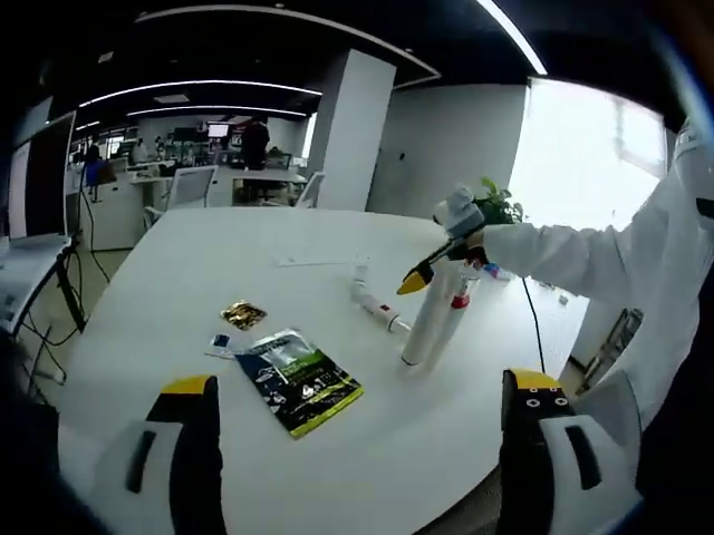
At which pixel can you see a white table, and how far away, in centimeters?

(x=223, y=244), 59.6 centimetres

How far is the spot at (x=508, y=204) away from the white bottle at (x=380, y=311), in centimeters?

Just about 86.6 centimetres.

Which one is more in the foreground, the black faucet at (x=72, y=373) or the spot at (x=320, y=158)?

There isn't a black faucet in this view.

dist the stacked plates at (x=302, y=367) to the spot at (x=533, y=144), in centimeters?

I can't tell, because I don't see any stacked plates.

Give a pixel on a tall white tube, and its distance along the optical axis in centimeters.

(x=427, y=321), 27.4 centimetres

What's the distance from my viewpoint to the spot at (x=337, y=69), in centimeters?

Its depth is about 236.1 centimetres.

